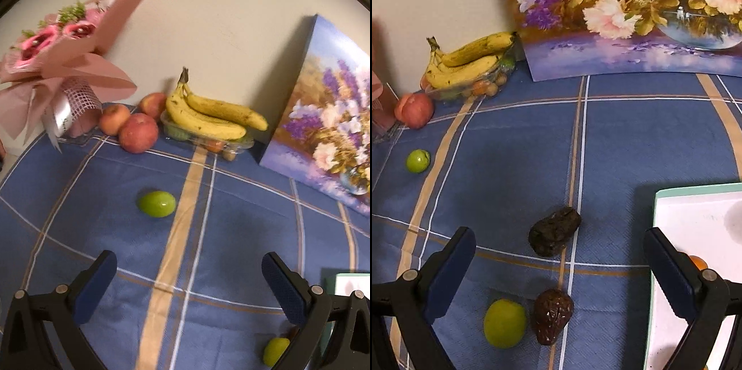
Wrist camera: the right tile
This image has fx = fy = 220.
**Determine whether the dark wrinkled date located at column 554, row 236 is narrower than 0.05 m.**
Yes.

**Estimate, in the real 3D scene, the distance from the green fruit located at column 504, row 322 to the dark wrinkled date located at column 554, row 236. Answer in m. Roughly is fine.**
0.09 m.

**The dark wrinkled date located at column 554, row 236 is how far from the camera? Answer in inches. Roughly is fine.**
7 in.

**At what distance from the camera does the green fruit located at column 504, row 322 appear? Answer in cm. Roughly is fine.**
15 cm.

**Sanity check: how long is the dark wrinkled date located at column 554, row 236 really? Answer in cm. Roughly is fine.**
5 cm.

